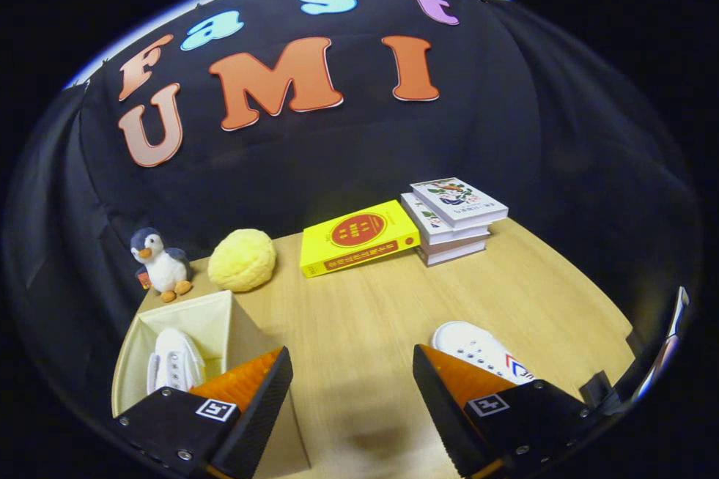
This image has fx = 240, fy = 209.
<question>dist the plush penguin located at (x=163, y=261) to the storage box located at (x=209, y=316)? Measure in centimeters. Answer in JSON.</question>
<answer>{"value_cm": 35.7}</answer>
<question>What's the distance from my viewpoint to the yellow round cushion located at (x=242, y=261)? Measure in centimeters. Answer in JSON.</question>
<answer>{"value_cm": 44.9}</answer>
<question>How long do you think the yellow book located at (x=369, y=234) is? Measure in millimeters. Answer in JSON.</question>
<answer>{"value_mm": 253}</answer>
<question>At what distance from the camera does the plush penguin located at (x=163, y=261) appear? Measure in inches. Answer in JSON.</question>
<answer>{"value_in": 18.6}</answer>
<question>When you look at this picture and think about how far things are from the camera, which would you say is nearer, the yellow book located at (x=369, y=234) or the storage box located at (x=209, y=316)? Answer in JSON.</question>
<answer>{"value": "storage box"}</answer>
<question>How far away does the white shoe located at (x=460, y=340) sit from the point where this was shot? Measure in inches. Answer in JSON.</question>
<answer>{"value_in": 11.2}</answer>
